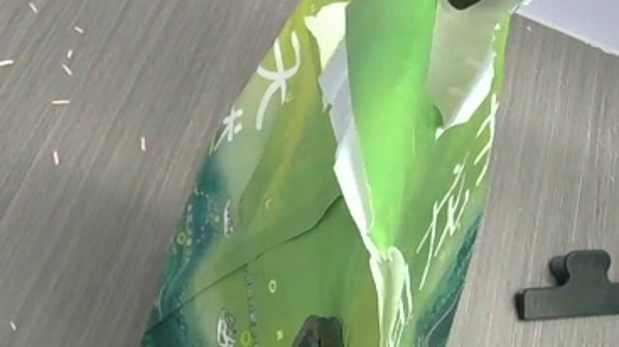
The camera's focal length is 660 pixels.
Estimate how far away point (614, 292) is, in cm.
45.4
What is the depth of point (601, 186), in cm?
50.0
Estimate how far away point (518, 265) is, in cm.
45.4
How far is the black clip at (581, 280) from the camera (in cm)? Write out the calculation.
True span ≈ 4.3 cm
Opposite edges: (580, 251), (584, 315)
Span in pixels = √((584 - 580)² + (315 - 251)²) = 64 px
Depth = focal length · true span / span in pixels = 660 · 4.3 / 64 = 44.3 cm
